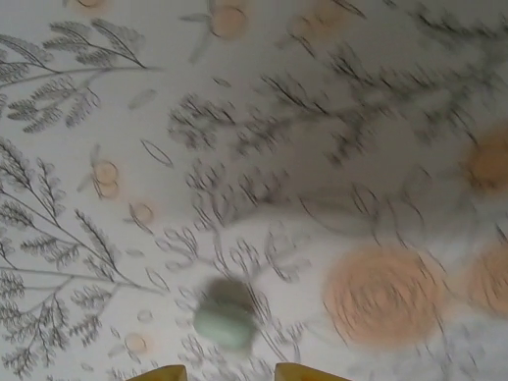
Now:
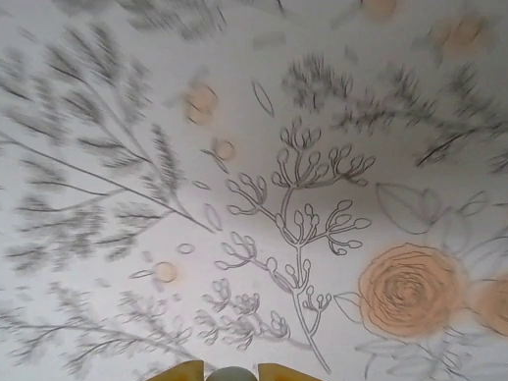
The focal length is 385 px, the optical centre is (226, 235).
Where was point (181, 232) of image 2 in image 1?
[135, 301]
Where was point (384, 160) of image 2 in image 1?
[298, 171]
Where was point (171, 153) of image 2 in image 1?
[98, 232]
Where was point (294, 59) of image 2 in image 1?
[171, 107]
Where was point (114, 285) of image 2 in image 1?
[97, 366]
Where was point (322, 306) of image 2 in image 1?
[295, 337]
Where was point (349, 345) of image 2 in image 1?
[340, 370]
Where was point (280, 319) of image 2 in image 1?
[259, 361]
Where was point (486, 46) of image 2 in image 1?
[356, 18]
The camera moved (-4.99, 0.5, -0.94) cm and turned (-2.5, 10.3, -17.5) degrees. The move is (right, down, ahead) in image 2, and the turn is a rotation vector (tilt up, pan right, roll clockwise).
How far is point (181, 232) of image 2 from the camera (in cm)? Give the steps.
Match in image 1: (135, 301)
Lens distortion: small
Corrected for the turn = (135, 301) rotated by (2.5, -10.3, 17.5) degrees = (45, 245)
Parallax in x = 45 - 181 = -136 px
Pixels from centre = 45 - 226 = -181 px
Depth = (focal length * move right - pixels from centre * move ahead) / parallax = (385 * (-4.99) - (-181) * (-0.94)) / (-136) = (-1921.15 - 170.14) / (-136) = -2091.29 / (-136) = 15.4 cm
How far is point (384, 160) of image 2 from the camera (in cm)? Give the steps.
Match in image 1: (298, 171)
Lens distortion: small
Corrected for the turn = (298, 171) rotated by (2.5, -10.3, 17.5) degrees = (247, 169)
Parallax in x = 247 - 384 = -137 px
Pixels from centre = 247 - 226 = 21 px
Depth = (focal length * move right - pixels from centre * move ahead) / parallax = (385 * (-4.99) - 21 * (-0.94)) / (-137) = (-1921.15 - (-19.74)) / (-137) = -1901.41 / (-137) = 13.9 cm
